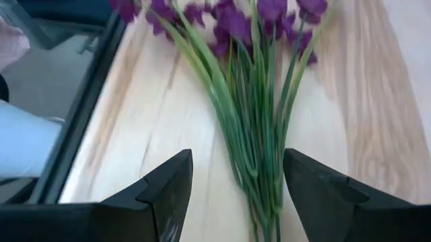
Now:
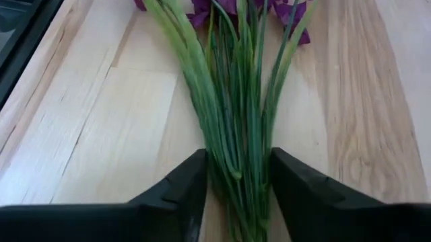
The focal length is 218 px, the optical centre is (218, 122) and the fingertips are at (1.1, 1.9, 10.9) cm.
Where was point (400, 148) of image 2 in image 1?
[412, 152]
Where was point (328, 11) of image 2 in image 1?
[346, 30]
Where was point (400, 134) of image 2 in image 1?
[412, 139]
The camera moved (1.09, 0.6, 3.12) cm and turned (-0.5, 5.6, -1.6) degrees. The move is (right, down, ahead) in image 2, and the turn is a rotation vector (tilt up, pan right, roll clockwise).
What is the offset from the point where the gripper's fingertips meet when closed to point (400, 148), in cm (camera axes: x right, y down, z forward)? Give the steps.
Match in image 1: (412, 152)
Lens distortion: small
Without the rotation = (412, 152) rotated by (0.5, -5.6, 1.6) degrees = (376, 153)
Parallax in x = 376 − 400 = -24 px
Pixels from centre = 376 − 218 = 158 px
Depth = (focal length × move right − pixels from centre × move ahead) ÷ parallax = (218 × 1.09 − 158 × 3.12) ÷ (-24) = (237.62 − 492.96) ÷ (-24) = -255.34 ÷ (-24) = 10.6 cm
Right of the camera ≈ 9.0 cm
Down from the camera ≈ 1.3 cm
From the fingertips = (right, down, depth) − fingertips = (9.0, 1.3, 10.6) − (1.1, 1.9, 10.9) = (7.9, -0.6, -0.3) cm
If I closed now, would that point be between the fingertips? no
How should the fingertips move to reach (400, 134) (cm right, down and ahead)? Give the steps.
Match in image 1: (412, 139)
Lens distortion: small
Without the rotation = (412, 139) rotated by (0.5, -5.6, 1.6) degrees = (376, 141)
Parallax in x = 376 − 400 = -24 px
Pixels from centre = 376 − 218 = 158 px
Depth = (focal length × move right − pixels from centre × move ahead) ÷ parallax = (218 × 1.09 − 158 × 3.12) ÷ (-24) = (237.62 − 492.96) ÷ (-24) = -255.34 ÷ (-24) = 10.6 cm
Right of the camera ≈ 9.0 cm
Down from the camera ≈ 0.6 cm
From the fingertips = (right, down, depth) − fingertips = (9.0, 0.6, 10.6) − (1.1, 1.9, 10.9) = (7.9, -1.3, -0.3) cm
If I closed now, would that point be between the fingertips? no
